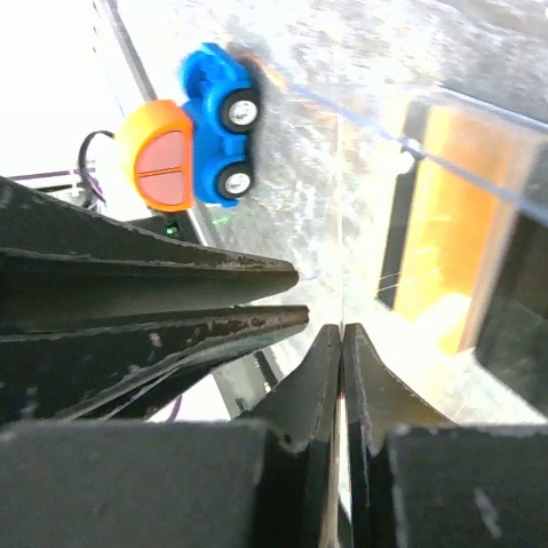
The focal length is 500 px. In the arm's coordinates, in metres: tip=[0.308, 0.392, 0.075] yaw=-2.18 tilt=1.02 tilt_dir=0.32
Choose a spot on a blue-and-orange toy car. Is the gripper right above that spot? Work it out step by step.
Blue-and-orange toy car: pixel (183, 143)
Going straight down, the gripper lands at: (489, 282)
Gap right in the image ≈ -0.198 m
Gap up in the image ≈ 0.041 m
Image right, in the arm's axes = (cos(yaw), sin(yaw)) = (cos(-2.18), sin(-2.18)) = (-0.572, -0.820)
Image up, in the arm's axes = (-sin(yaw), cos(yaw)) = (0.820, -0.572)
Move = gap right × image right + gap up × image up = -0.198 × (-0.572, -0.820) + 0.041 × (0.820, -0.572) = (0.147, 0.139) m
Goal = tip + move = (0.308, 0.392) + (0.147, 0.139) = (0.455, 0.531) m
Length of the move = √(0.147² + 0.139²) = 0.202 m
Lined up (within 0.02 m)? 0.202 ≥ 0.02, so no
